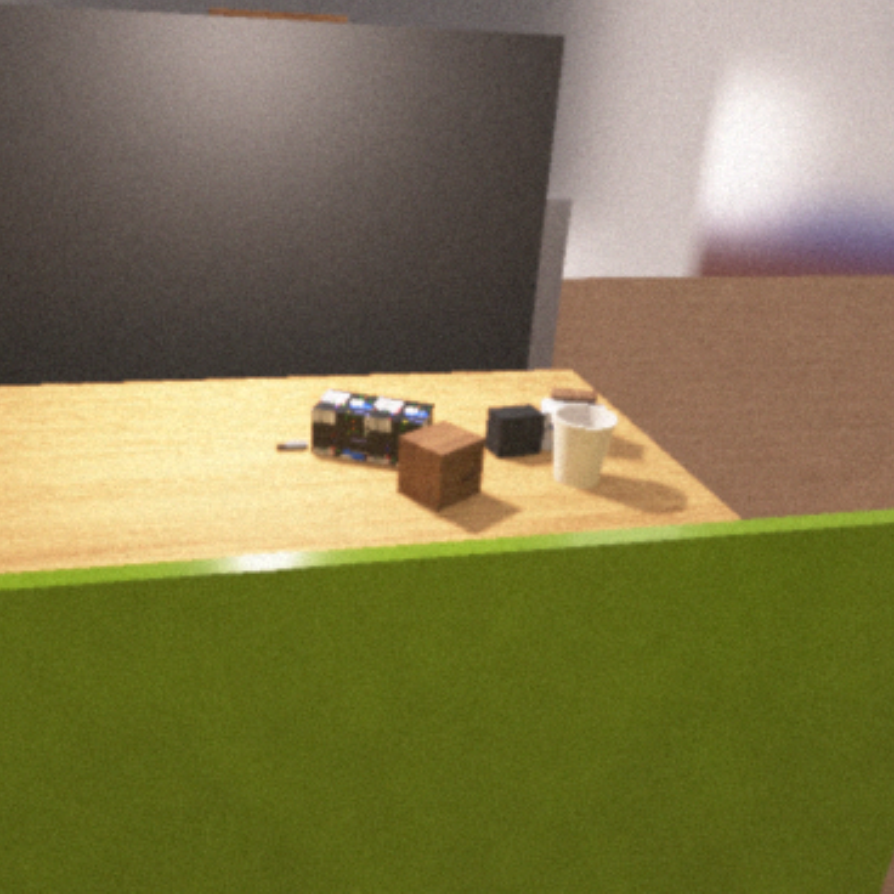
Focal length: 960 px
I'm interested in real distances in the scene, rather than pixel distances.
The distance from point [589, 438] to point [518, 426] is 4.6 inches.
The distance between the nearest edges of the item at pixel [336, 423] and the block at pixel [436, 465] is 0.9 inches.
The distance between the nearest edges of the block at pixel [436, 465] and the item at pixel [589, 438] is 3.8 inches.
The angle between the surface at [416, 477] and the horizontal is 90 deg.
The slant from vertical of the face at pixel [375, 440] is 0 deg.
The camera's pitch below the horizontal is 24 deg.
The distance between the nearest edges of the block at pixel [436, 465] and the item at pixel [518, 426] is 3.5 inches.
